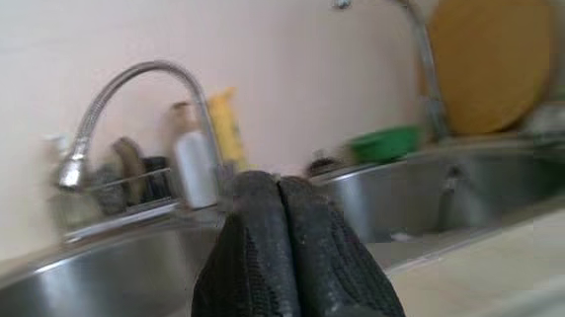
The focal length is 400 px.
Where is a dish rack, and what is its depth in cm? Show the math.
Pixel: (83, 216)
Edge pixels: (56, 219), (175, 189)
Size in the image = √((175 − 56)² + (219 − 189)²) = 123 px
Physical size ≈ 19.5 cm
Depth = focal length × physical size ÷ size in the image = 400 × 19.5 ÷ 123 = 63.4 cm
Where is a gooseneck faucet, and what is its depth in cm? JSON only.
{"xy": [437, 113], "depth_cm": 74.4}
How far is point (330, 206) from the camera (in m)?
0.078
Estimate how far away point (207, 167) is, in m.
0.659
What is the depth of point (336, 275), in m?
0.062
